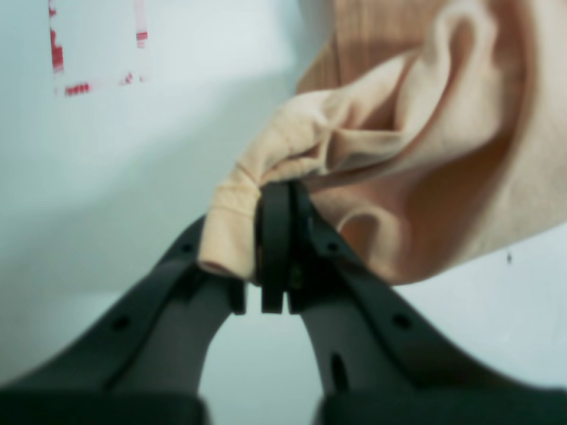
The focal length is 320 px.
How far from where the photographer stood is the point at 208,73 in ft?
0.799

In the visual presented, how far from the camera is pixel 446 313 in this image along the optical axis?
198 millimetres

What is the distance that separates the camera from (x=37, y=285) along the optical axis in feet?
0.760

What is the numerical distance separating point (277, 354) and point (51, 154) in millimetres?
235

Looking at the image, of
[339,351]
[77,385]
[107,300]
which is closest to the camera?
[77,385]

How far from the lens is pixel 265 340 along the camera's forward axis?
20.7cm

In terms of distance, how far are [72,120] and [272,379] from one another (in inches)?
9.84

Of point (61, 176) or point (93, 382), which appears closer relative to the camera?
point (93, 382)

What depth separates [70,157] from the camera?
0.808 ft

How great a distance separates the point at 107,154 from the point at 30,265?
0.104 m

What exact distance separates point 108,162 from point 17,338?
0.149 metres

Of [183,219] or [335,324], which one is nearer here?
[335,324]

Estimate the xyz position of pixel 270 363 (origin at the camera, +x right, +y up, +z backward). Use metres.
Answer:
(-0.008, -0.097, -0.204)

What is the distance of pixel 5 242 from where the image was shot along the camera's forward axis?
0.241 meters

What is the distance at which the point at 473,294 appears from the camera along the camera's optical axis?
7.78 inches

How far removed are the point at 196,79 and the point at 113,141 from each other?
81 millimetres

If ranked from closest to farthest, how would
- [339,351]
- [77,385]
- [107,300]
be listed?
1. [77,385]
2. [339,351]
3. [107,300]

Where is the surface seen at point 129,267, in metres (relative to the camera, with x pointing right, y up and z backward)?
(-0.112, -0.040, -0.225)

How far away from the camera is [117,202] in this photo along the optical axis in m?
0.235

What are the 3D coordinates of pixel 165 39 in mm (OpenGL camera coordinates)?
(-95, 140, -254)

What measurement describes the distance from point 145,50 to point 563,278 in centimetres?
32.8

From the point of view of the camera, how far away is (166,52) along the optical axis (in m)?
0.251

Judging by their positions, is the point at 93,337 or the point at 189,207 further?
the point at 189,207
